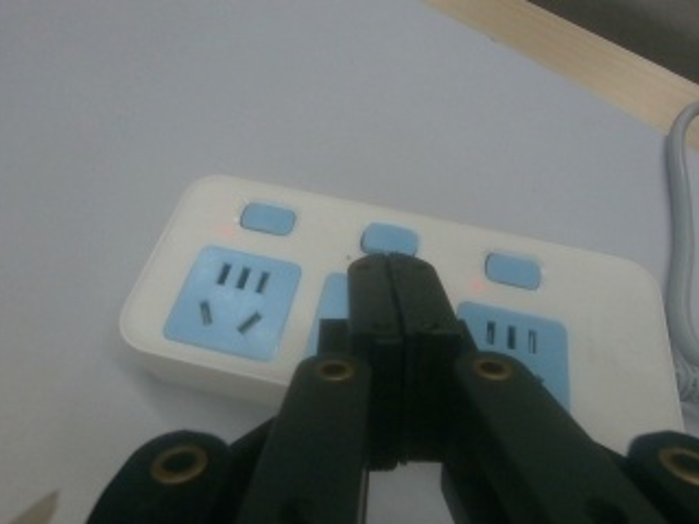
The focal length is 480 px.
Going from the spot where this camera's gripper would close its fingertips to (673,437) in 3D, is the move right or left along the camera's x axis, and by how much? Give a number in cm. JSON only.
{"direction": "right", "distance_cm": 3.4}

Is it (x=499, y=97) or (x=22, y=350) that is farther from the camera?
(x=499, y=97)

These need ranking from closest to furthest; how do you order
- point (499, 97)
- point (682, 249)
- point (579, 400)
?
point (579, 400) < point (682, 249) < point (499, 97)

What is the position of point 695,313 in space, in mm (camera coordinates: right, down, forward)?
(137, 20, 188)

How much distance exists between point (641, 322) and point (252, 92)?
0.646 ft

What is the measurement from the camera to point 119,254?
0.183 meters

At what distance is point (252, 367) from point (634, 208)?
0.612 feet

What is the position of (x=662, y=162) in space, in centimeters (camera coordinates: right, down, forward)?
(15.5, -4.9, 23.5)

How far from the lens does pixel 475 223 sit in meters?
0.205

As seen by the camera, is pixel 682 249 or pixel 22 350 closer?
pixel 22 350

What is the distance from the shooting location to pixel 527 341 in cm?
14.3

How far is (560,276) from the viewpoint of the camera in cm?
15.8

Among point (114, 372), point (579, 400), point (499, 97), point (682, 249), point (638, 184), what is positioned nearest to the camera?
point (579, 400)

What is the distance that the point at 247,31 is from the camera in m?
0.266

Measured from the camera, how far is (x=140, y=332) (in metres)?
0.136

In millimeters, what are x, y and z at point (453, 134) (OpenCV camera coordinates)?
(51, -63, 234)

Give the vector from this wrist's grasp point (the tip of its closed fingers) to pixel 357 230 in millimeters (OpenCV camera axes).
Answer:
(-5, -19, 49)

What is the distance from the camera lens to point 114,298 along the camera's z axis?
0.173 metres

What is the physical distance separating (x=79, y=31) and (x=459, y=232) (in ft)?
0.777

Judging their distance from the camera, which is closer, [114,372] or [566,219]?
[114,372]

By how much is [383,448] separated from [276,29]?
25.5cm

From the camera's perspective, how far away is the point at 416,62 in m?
0.263

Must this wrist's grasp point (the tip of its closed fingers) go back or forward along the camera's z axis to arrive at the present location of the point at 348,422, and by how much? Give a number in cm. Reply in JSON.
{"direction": "back", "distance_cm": 5.1}

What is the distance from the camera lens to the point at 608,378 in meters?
0.139

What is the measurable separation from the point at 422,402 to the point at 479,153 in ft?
0.567

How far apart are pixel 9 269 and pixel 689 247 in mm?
272

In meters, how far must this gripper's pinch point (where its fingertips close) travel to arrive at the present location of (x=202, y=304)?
0.060
